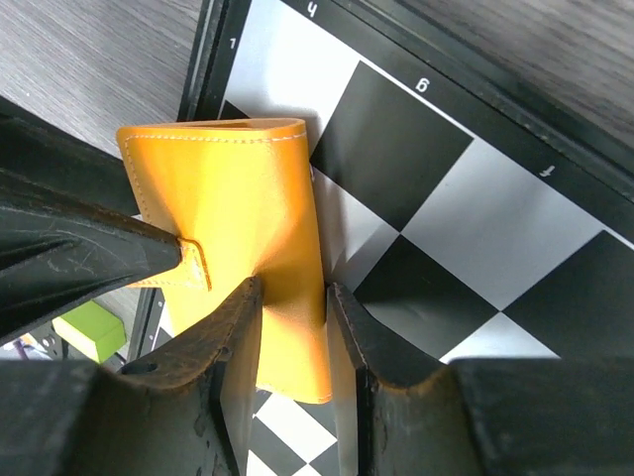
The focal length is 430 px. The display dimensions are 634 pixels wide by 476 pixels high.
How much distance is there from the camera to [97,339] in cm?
29.0

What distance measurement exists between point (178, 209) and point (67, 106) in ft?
0.411

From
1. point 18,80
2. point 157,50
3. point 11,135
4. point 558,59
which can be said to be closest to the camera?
point 558,59

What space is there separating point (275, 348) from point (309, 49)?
101 millimetres

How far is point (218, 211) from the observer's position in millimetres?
137

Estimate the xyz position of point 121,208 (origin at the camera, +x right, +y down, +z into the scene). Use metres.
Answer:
(-0.080, -0.012, 0.171)

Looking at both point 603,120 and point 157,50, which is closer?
point 603,120

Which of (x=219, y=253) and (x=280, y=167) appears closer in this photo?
(x=280, y=167)

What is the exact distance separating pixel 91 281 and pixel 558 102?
14.9cm

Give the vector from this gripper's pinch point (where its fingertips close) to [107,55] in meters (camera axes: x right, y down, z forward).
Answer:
(-0.086, -0.099, 0.037)

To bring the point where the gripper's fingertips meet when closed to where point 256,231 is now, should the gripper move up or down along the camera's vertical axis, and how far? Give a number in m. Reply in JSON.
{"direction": "up", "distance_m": 0.019}

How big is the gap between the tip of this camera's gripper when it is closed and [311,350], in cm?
2.3

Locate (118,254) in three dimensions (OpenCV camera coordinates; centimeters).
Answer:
(-6.7, 0.5, 14.1)

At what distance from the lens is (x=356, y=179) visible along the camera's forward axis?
0.126 metres

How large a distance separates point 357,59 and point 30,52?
0.645ft

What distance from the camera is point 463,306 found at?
0.417ft

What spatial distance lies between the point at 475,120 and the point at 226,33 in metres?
0.076

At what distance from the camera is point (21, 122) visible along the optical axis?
139mm

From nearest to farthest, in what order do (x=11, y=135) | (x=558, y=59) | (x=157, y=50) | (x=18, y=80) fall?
1. (x=558, y=59)
2. (x=11, y=135)
3. (x=157, y=50)
4. (x=18, y=80)

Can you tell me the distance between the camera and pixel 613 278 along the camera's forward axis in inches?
4.04

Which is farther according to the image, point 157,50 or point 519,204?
point 157,50

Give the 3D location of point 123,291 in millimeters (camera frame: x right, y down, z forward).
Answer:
(-129, 35, 279)

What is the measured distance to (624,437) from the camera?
0.032 meters

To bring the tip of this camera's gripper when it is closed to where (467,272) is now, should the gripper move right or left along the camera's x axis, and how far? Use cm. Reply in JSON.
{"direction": "right", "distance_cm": 5.0}

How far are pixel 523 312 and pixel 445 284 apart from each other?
0.072 ft

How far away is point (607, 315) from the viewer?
107 mm

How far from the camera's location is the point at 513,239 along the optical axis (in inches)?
4.36
